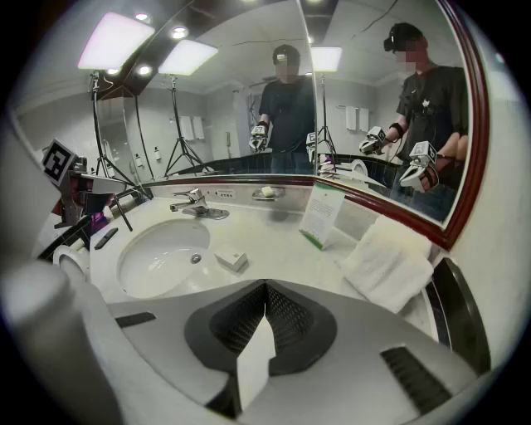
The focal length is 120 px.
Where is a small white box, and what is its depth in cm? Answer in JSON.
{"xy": [233, 259], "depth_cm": 25.6}
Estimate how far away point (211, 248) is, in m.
0.327
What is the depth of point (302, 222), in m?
0.344
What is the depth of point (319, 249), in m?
0.290
